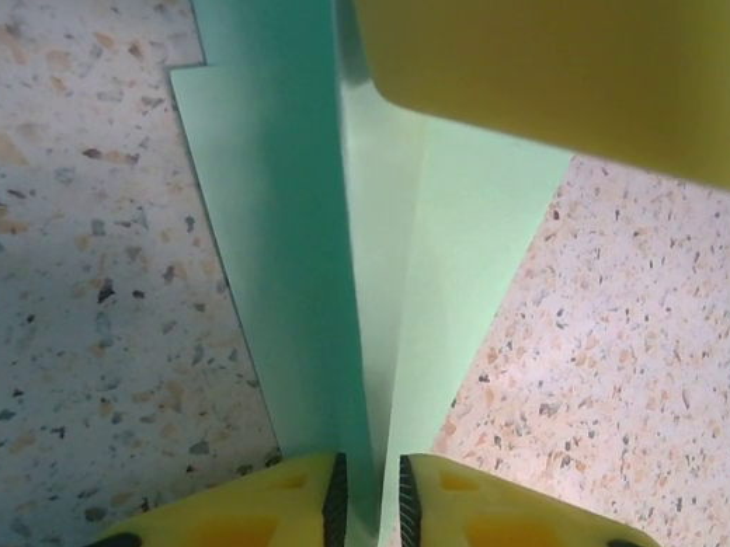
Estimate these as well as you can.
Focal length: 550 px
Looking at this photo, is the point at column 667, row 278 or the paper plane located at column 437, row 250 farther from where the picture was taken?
the point at column 667, row 278

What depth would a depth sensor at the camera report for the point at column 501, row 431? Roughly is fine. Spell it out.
one hundred seventeen millimetres

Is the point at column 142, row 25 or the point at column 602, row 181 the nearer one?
the point at column 142, row 25

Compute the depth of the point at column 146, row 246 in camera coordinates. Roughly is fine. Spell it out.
eighty millimetres

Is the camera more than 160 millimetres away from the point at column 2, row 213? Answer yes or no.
no

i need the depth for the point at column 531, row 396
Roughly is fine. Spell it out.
one hundred twenty-two millimetres

